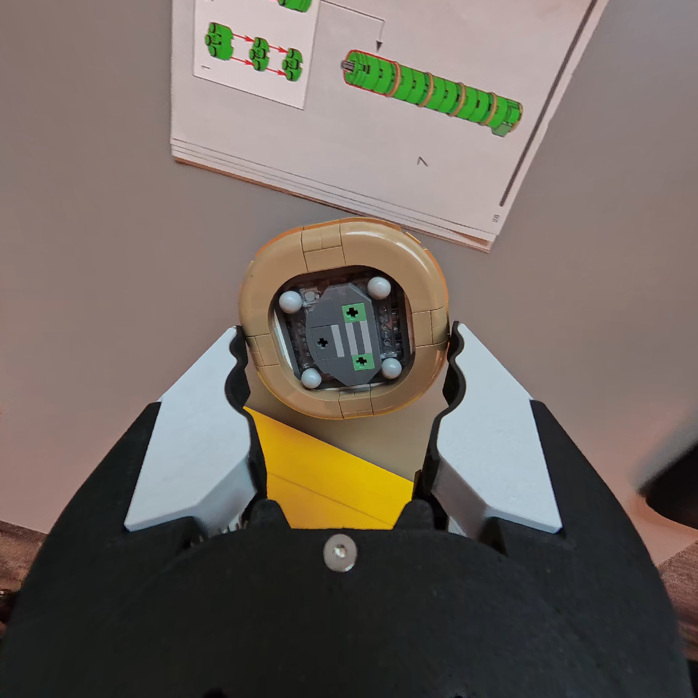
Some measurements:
Q1. Give the 3D distance separating the surface at [460, 434] and the open instruction booklet at [377, 132].
A1. 14.5 centimetres.

Q2. Distance of the open instruction booklet at [377, 132] from the lens?
A2. 14.3 centimetres.

Q3. Please identify which of the surface at [425, 255] and the surface at [322, 424] is nearest the camera.
A3. The surface at [425, 255].

Q4. dist the surface at [323, 332] to the surface at [322, 424]?
A4. 11.2 centimetres.

Q5. Estimate depth: the surface at [460, 434].
A5. 7.6 centimetres.

Q6. What depth would a depth sensor at the camera report for the surface at [481, 203]?
A6. 15.2 centimetres.

Q7. Now find how far the surface at [481, 203] is from the surface at [253, 81].
A7. 12.5 centimetres.

